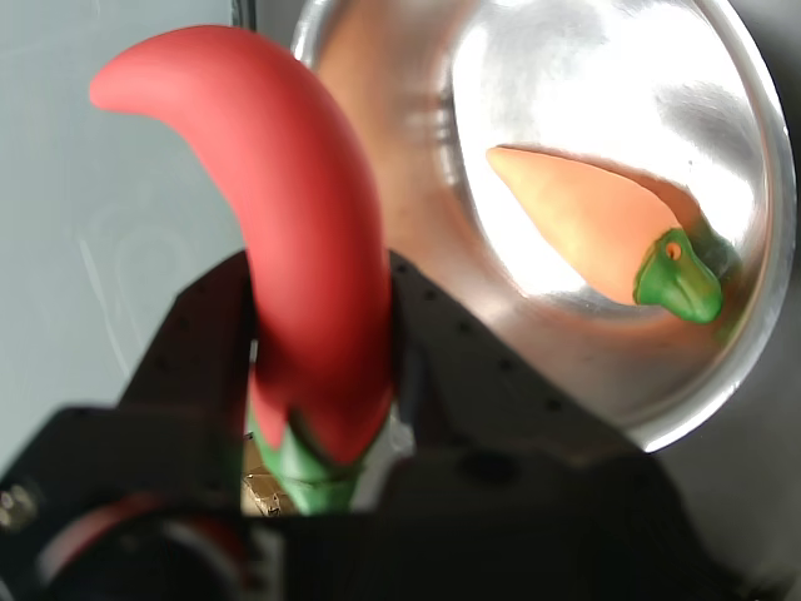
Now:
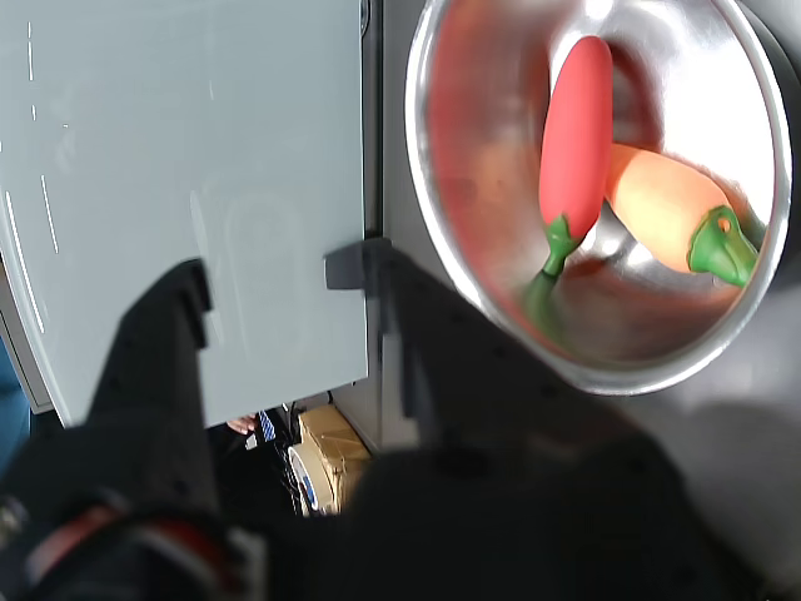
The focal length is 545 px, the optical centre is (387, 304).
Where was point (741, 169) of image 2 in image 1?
[689, 177]
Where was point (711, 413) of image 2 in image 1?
hidden
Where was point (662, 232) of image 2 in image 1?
[601, 262]
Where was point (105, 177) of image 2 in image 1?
out of view
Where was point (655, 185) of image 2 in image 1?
[588, 206]
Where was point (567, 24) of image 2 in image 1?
[470, 17]
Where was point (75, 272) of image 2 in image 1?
out of view
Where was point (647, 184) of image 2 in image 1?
[579, 205]
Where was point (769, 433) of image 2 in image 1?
[730, 450]
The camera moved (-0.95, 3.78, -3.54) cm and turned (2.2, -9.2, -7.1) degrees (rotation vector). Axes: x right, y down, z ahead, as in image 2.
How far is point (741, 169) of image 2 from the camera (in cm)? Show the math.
In image 1: (689, 177)
Lens distortion: too large to triangulate
Depth: about 21.1 cm
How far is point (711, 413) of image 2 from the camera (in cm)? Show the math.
In image 1: hidden, so can't triangulate
Depth: about 26.6 cm
